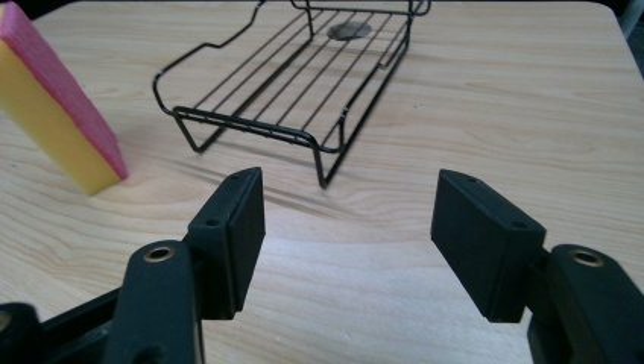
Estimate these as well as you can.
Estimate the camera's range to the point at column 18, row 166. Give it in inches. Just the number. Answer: 10.8
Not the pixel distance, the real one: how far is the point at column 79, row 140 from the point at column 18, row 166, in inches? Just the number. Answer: 4.6
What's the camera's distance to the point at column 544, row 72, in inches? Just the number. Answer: 10.5
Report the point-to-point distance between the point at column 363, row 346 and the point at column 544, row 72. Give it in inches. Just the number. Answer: 10.3
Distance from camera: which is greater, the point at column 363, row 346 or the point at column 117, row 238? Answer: point at column 117, row 238
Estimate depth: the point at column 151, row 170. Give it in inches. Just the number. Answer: 9.7
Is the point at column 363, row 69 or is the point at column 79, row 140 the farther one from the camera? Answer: point at column 363, row 69
